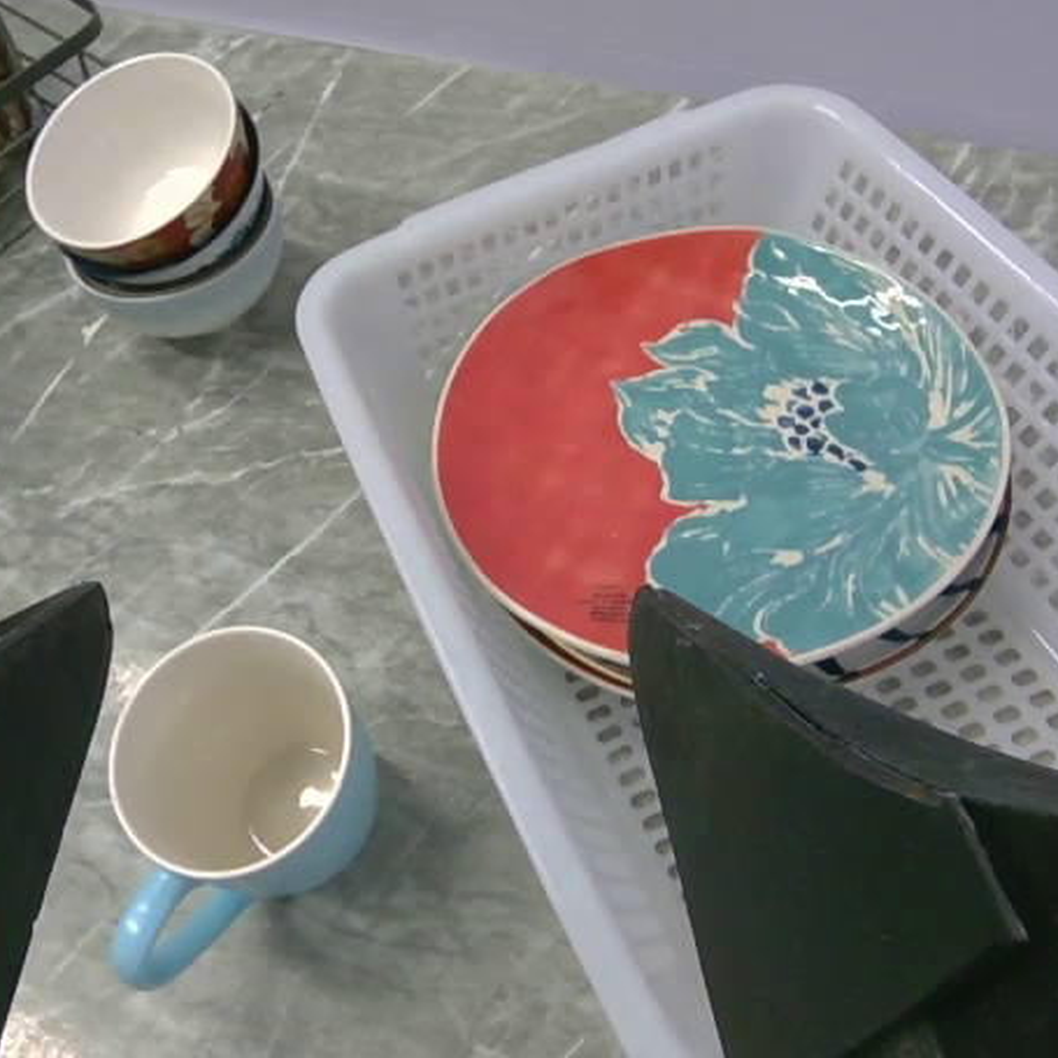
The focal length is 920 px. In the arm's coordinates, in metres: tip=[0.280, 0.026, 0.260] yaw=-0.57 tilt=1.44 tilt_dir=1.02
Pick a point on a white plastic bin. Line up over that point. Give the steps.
White plastic bin: at (1021, 680)
Where the gripper would land: (491, 878)
Offset right in the picture ≈ 0.215 m
Offset up in the picture ≈ 0.067 m
Picture right, in the arm's axes = (cos(yaw), sin(yaw)) = (cos(-0.57), sin(-0.57)) = (0.842, -0.540)
Picture up, in the arm's axes = (-sin(yaw), cos(yaw)) = (0.540, 0.842)
Move = offset right * picture right + offset up * picture up = 0.215 * (0.842, -0.540) + 0.067 * (0.540, 0.842) = (0.217, -0.060) m
Target = tip + move = (0.280, 0.026) + (0.217, -0.060) = (0.497, -0.034) m
Distance to move = sqrt(0.217^2 + (-0.060)^2) = 0.225 m
Lined up already (within 0.02 m)? 0.225 >= 0.02, so no
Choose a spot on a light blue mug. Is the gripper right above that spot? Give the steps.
Light blue mug: at (242, 756)
Where the gripper would land: (491, 878)
Offset right in the picture ≈ -0.095 m
Offset up in the picture ≈ 0.043 m
Picture right, in the arm's axes = (cos(yaw), sin(yaw)) = (cos(-0.57), sin(-0.57)) = (0.842, -0.540)
Picture up, in the arm's axes = (-sin(yaw), cos(yaw)) = (0.540, 0.842)
Move = offset right * picture right + offset up * picture up = -0.095 * (0.842, -0.540) + 0.043 * (0.540, 0.842) = (-0.057, 0.088) m
Target = tip + move = (0.280, 0.026) + (-0.057, 0.088) = (0.223, 0.114) m
Distance to move = sqrt((-0.057)^2 + 0.088^2) = 0.105 m
Lined up (within 0.02 m)? 0.105 >= 0.02, so no
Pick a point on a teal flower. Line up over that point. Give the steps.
Teal flower: at (826, 431)
Where the gripper would land: (491, 878)
Offset right in the picture ≈ 0.146 m
Offset up in the picture ≈ 0.150 m
Picture right, in the arm's axes = (cos(yaw), sin(yaw)) = (cos(-0.57), sin(-0.57)) = (0.842, -0.540)
Picture up, in the arm's axes = (-sin(yaw), cos(yaw)) = (0.540, 0.842)
Move = offset right * picture right + offset up * picture up = 0.146 * (0.842, -0.540) + 0.150 * (0.540, 0.842) = (0.204, 0.047) m
Target = tip + move = (0.280, 0.026) + (0.204, 0.047) = (0.484, 0.073) m
Distance to move = sqrt(0.204^2 + 0.047^2) = 0.209 m
Lined up already (within 0.02 m)? 0.209 >= 0.02, so no
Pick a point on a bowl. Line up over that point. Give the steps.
Bowl: at (138, 168)
Where the gripper would land: (491, 878)
Offset right in the picture ≈ -0.161 m
Offset up in the picture ≈ 0.337 m
Picture right, in the arm's axes = (cos(yaw), sin(yaw)) = (cos(-0.57), sin(-0.57)) = (0.842, -0.540)
Picture up, in the arm's axes = (-sin(yaw), cos(yaw)) = (0.540, 0.842)
Move = offset right * picture right + offset up * picture up = -0.161 * (0.842, -0.540) + 0.337 * (0.540, 0.842) = (0.046, 0.371) m
Target = tip + move = (0.280, 0.026) + (0.046, 0.371) = (0.326, 0.397) m
Distance to move = sqrt(0.046^2 + 0.371^2) = 0.374 m
Lined up already (within 0.02 m)? 0.374 >= 0.02, so no
